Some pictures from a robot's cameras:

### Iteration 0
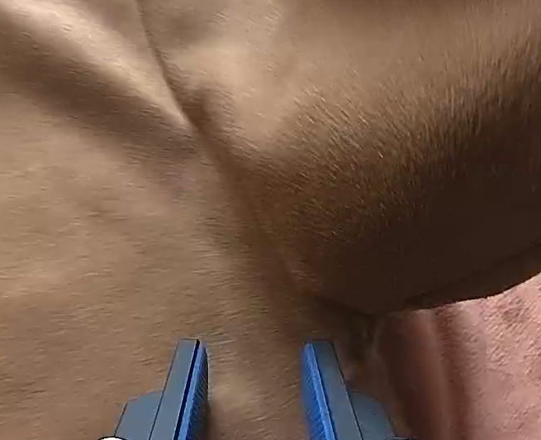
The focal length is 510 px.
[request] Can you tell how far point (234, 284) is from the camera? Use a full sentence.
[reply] In camera coordinates, point (234, 284) has a depth of 13.5 cm.
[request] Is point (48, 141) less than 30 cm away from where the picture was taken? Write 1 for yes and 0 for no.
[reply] 1
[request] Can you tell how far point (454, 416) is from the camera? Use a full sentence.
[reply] Relative to the camera, point (454, 416) sits at a depth of 14.9 cm.
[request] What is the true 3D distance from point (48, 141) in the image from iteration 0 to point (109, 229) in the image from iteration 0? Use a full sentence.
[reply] The actual distance between point (48, 141) in the image from iteration 0 and point (109, 229) in the image from iteration 0 is close to 3.3 cm.
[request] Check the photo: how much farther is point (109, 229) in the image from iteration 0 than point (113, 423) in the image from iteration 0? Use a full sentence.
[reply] Depth-wise, point (109, 229) in the image from iteration 0 exceeds point (113, 423) in the image from iteration 0 by 2.4 cm.

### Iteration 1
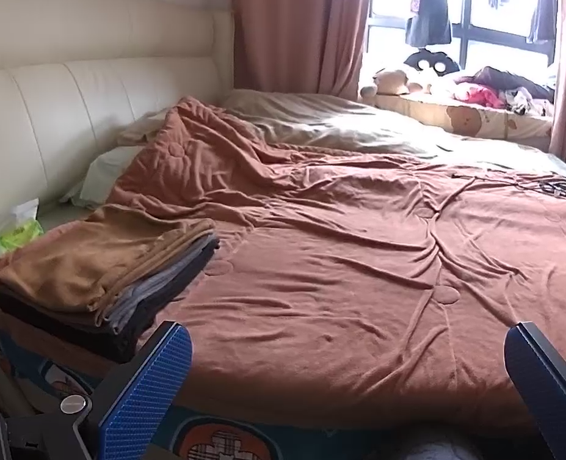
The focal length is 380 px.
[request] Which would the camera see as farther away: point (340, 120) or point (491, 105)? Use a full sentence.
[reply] Ranking point (340, 120) and point (491, 105) by depth, the farther comes out as point (491, 105).
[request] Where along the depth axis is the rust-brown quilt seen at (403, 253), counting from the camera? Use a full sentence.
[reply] The rust-brown quilt seen at (403, 253) is at a depth of 71.3 cm.
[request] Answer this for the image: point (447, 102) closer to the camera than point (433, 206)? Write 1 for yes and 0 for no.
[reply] 0
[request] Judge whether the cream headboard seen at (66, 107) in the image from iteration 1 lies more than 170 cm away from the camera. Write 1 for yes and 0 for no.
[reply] 0
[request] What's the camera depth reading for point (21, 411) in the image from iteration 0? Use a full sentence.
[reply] Point (21, 411) in the image from iteration 0 lies at roughly 9.8 cm from the camera.
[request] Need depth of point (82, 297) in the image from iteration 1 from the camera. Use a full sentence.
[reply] From where the picture was taken, point (82, 297) in the image from iteration 1 is about 41.9 cm away.
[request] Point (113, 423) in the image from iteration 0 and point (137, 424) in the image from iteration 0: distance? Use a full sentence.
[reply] Between point (113, 423) in the image from iteration 0 and point (137, 424) in the image from iteration 0, the distance is 2.4 cm.
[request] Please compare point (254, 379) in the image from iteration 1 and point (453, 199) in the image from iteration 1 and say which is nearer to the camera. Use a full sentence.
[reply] Between point (254, 379) in the image from iteration 1 and point (453, 199) in the image from iteration 1, the one closer to the camera is point (254, 379) in the image from iteration 1.
